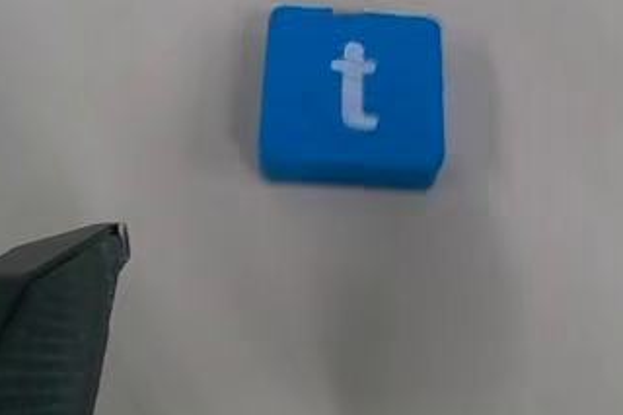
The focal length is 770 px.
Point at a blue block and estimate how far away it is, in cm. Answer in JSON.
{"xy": [353, 78], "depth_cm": 13.6}
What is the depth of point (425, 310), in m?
0.129
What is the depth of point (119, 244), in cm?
10.0
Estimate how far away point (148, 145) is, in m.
0.140
